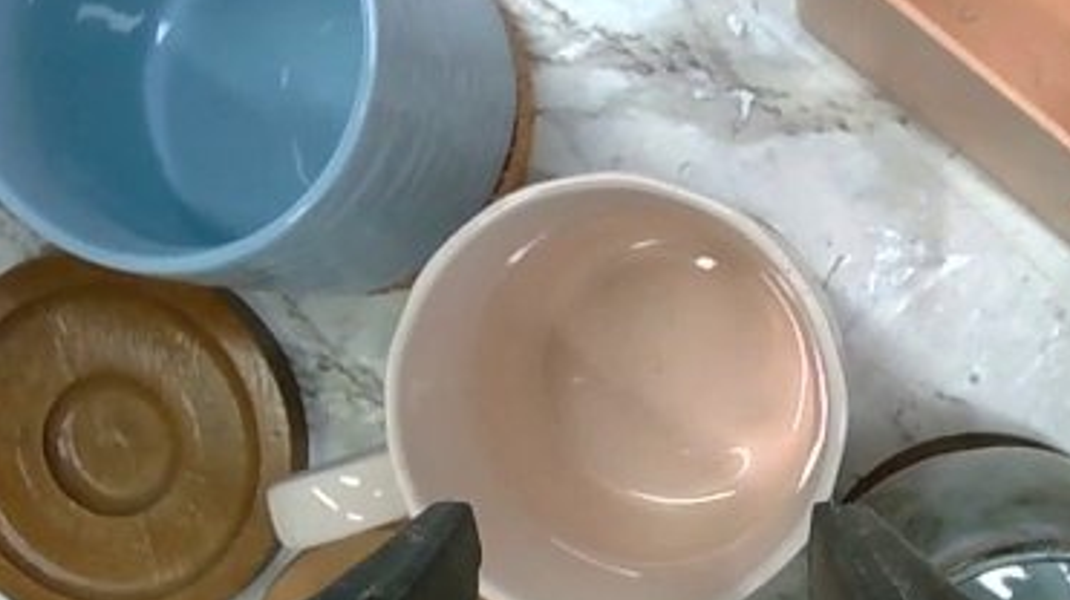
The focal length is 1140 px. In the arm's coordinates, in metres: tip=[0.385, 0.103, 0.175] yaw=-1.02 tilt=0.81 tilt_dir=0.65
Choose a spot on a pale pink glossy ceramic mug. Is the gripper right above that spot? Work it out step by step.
Pale pink glossy ceramic mug: at (615, 362)
Where the gripper would land: (716, 410)
Gap right in the image: about -0.026 m
Gap up in the image: about 0.013 m
Image right, in the arm's axes = (cos(yaw), sin(yaw)) = (cos(-1.02), sin(-1.02)) = (0.523, -0.852)
Image up, in the arm's axes = (-sin(yaw), cos(yaw)) = (0.852, 0.523)
Move = gap right * image right + gap up * image up = -0.026 * (0.523, -0.852) + 0.013 * (0.852, 0.523) = (-0.003, 0.029) m
Target = tip + move = (0.385, 0.103) + (-0.003, 0.029) = (0.382, 0.132) m
Distance to move = sqrt((-0.003)^2 + 0.029^2) = 0.029 m
Lined up (within 0.02 m)? 0.029 >= 0.02, so no
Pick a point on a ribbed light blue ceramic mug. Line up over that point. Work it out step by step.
Ribbed light blue ceramic mug: at (217, 62)
Where the gripper would land: (716, 410)
Gap right in the image: about -0.129 m
Gap up in the image: about 0.091 m
Image right, in the arm's axes = (cos(yaw), sin(yaw)) = (cos(-1.02), sin(-1.02)) = (0.523, -0.852)
Image up, in the arm's axes = (-sin(yaw), cos(yaw)) = (0.852, 0.523)
Move = gap right * image right + gap up * image up = -0.129 * (0.523, -0.852) + 0.091 * (0.852, 0.523) = (0.010, 0.158) m
Target = tip + move = (0.385, 0.103) + (0.010, 0.158) = (0.395, 0.261) m
Distance to move = sqrt(0.010^2 + 0.158^2) = 0.158 m
Already lined up (within 0.02 m)? 0.158 >= 0.02, so no
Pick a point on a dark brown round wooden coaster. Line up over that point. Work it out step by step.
Dark brown round wooden coaster: at (108, 419)
Where the gripper would land: (716, 410)
Gap right in the image: about -0.170 m
Gap up in the image: about -0.004 m
Image right, in the arm's axes = (cos(yaw), sin(yaw)) = (cos(-1.02), sin(-1.02)) = (0.523, -0.852)
Image up, in the arm's axes = (-sin(yaw), cos(yaw)) = (0.852, 0.523)
Move = gap right * image right + gap up * image up = -0.170 * (0.523, -0.852) + (-0.004) * (0.852, 0.523) = (-0.092, 0.143) m
Target = tip + move = (0.385, 0.103) + (-0.092, 0.143) = (0.293, 0.246) m
Distance to move = sqrt((-0.092)^2 + 0.143^2) = 0.170 m
Already lined up (within 0.02 m)? 0.170 >= 0.02, so no
